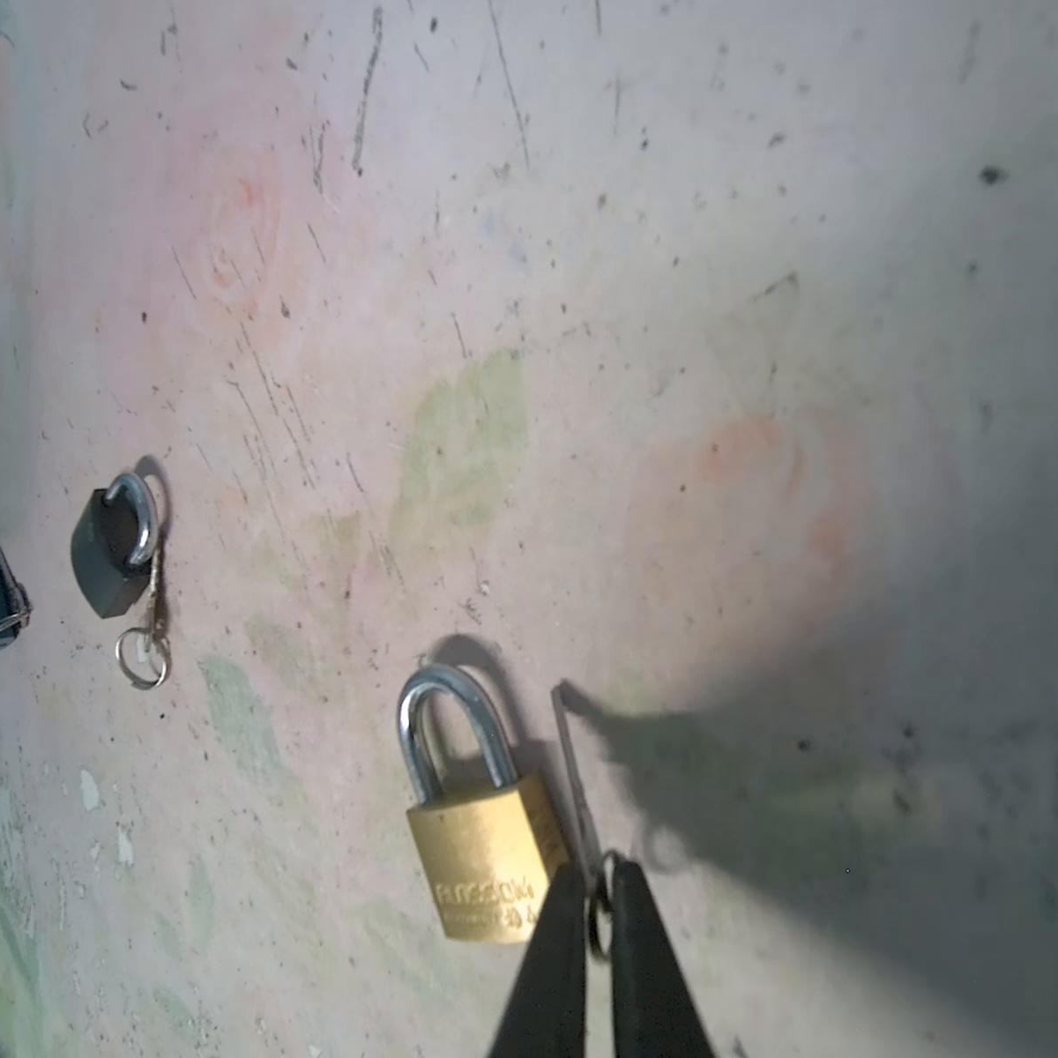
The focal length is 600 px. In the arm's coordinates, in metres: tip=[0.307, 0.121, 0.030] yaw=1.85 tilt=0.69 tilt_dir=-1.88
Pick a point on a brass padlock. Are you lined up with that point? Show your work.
Brass padlock: pixel (488, 835)
Spot straight below the gripper: (635, 841)
Offset right in the picture ~ -0.027 m
Offset up in the picture ~ -0.003 m
Picture right, in the arm's axes = (cos(yaw), sin(yaw)) = (cos(1.85), sin(1.85)) = (-0.276, 0.961)
Picture up, in the arm's axes = (-sin(yaw), cos(yaw)) = (-0.961, -0.276)
Move = offset right * picture right + offset up * picture up = -0.027 * (-0.276, 0.961) + (-0.003) * (-0.961, -0.276) = (0.010, -0.025) m
New position = tip + move = (0.307, 0.121) + (0.010, -0.025) = (0.317, 0.096) m
Distance to move = sqrt(0.010**2 + (-0.025)**2) = 0.027 m
Lined up (within 0.02 m)? 0.027 >= 0.02, so no
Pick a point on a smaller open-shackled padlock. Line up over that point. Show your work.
Smaller open-shackled padlock: pixel (118, 531)
Spot straight below the gripper: (635, 841)
Offset right in the picture ~ -0.183 m
Offset up in the picture ~ 0.047 m
Picture right, in the arm's axes = (cos(yaw), sin(yaw)) = (cos(1.85), sin(1.85)) = (-0.276, 0.961)
Picture up, in the arm's axes = (-sin(yaw), cos(yaw)) = (-0.961, -0.276)
Move = offset right * picture right + offset up * picture up = -0.183 * (-0.276, 0.961) + 0.047 * (-0.961, -0.276) = (0.005, -0.189) m
New position = tip + move = (0.307, 0.121) + (0.005, -0.189) = (0.312, -0.068) m
Distance to move = sqrt(0.005**2 + (-0.189)**2) = 0.189 m
Lined up before moving (within 0.02 m)? 0.189 >= 0.02, so no
